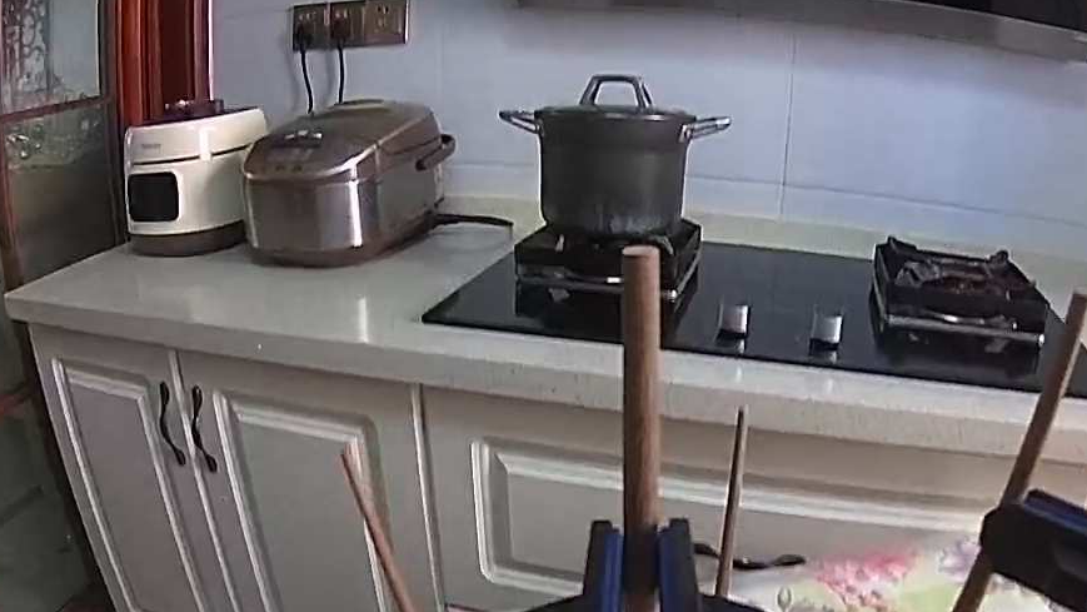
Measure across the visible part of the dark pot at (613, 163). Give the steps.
Actual size ≈ 25.4 cm
Opposite edges: (502, 111), (683, 191)
Apparent size = √((683 − 502)² + (191 − 111)²) = 198 px
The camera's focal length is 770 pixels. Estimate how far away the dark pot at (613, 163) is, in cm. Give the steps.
Depth = focal length × actual size / apparent size = 770 × 25.4 / 198 = 98.8 cm
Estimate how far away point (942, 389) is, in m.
0.743
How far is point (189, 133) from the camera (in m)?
1.034
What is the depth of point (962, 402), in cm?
71.8
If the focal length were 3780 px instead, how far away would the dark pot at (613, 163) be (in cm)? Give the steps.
Depth = focal length × actual size / apparent size = 3780 × 25.4 / 198 = 484.9 cm
